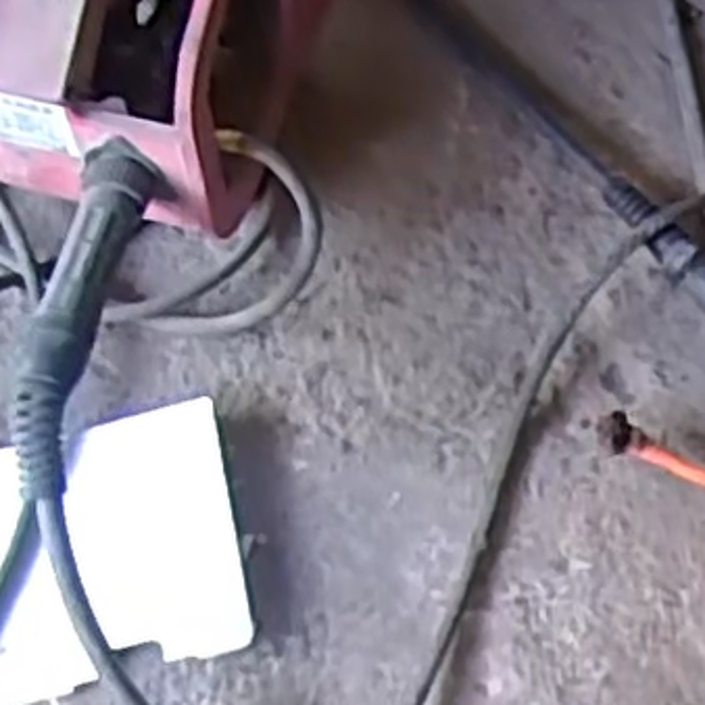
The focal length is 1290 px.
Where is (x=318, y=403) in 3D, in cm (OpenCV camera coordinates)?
(-2.5, 3.6, 95.9)

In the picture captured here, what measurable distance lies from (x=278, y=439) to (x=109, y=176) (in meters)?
0.227

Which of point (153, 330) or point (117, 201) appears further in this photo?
point (153, 330)

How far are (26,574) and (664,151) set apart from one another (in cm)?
58.7

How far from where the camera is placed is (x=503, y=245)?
3.317 feet

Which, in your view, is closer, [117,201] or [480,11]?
[117,201]

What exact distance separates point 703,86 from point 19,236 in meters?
0.574

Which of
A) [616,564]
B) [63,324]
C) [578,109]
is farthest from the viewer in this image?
[578,109]

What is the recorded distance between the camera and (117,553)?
0.889 meters

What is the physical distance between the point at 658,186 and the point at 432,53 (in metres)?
0.222

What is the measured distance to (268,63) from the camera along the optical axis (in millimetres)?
1056

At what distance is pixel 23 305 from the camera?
0.988 m

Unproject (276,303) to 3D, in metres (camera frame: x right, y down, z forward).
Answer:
(-0.056, -0.037, 0.963)

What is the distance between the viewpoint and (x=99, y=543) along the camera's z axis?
0.890 m

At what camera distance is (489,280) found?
3.280ft

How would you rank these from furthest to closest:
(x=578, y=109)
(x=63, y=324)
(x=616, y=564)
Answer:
1. (x=578, y=109)
2. (x=616, y=564)
3. (x=63, y=324)

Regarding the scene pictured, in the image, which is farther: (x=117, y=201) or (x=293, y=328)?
(x=293, y=328)

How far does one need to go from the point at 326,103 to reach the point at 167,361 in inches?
10.08

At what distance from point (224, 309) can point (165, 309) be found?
0.043m

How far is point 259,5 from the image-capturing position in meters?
1.041

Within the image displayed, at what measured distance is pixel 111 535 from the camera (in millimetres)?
893

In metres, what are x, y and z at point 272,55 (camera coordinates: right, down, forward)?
(-0.066, -0.245, 1.053)

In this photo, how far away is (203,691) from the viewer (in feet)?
2.848
